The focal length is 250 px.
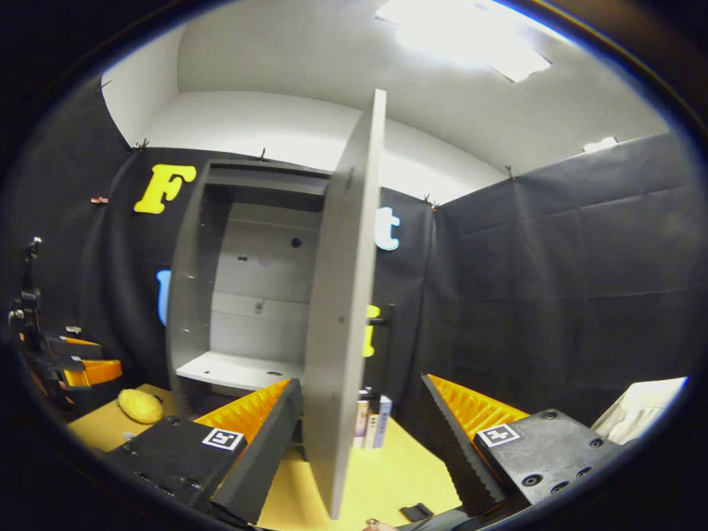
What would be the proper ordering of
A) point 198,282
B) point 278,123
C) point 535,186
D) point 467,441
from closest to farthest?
point 467,441 < point 198,282 < point 535,186 < point 278,123

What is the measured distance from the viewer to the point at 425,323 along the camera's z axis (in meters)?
1.167

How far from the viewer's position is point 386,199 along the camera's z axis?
1.250 meters

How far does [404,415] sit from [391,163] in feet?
6.263

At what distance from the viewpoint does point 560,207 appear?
0.649m

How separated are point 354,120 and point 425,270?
148.3 cm

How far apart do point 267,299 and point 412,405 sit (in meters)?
0.960

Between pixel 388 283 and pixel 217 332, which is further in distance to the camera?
pixel 388 283

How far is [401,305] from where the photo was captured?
3.873ft

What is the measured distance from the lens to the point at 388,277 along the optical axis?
117.7 cm

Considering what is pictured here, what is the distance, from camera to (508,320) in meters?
0.771

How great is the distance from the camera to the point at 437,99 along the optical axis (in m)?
1.444

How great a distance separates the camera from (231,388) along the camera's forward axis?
2.130 feet

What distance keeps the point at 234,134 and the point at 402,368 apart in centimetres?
186.6

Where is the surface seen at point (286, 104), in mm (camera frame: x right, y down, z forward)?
(-522, -1402, 1399)

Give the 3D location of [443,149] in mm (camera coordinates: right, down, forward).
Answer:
(860, -1289, 1974)

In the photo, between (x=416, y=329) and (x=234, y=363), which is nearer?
(x=234, y=363)

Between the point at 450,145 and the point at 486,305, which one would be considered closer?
the point at 486,305

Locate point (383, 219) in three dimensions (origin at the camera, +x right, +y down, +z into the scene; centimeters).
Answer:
(15.5, -27.0, 121.8)

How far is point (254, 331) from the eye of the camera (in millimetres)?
711

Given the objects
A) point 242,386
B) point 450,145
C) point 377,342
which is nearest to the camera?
point 242,386

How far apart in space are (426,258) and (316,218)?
2.332 ft

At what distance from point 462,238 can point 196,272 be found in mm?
1134
